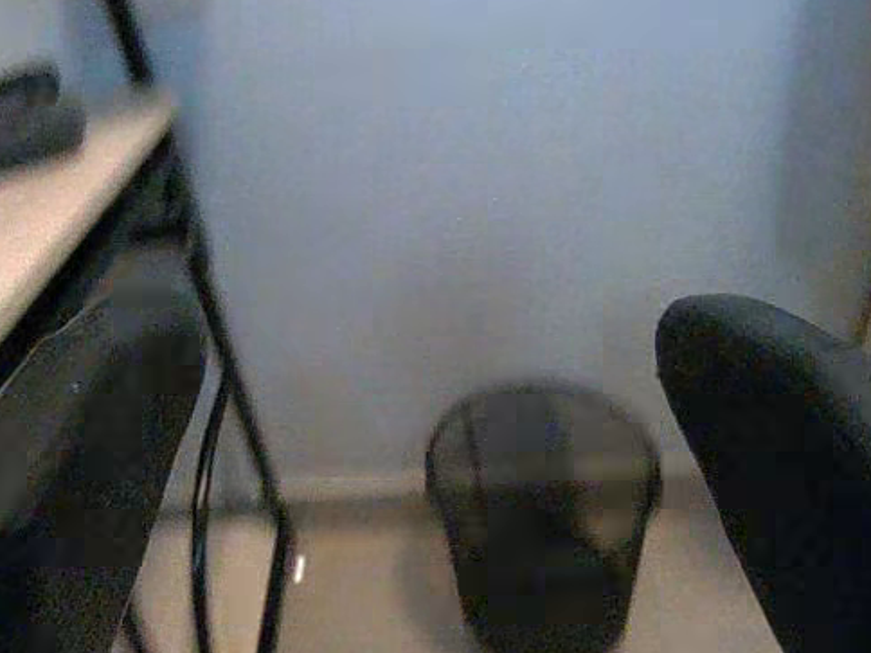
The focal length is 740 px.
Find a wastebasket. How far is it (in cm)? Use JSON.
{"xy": [544, 538], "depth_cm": 92.2}
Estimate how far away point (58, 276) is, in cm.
50.5
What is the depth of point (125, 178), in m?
0.547
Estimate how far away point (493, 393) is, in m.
0.881
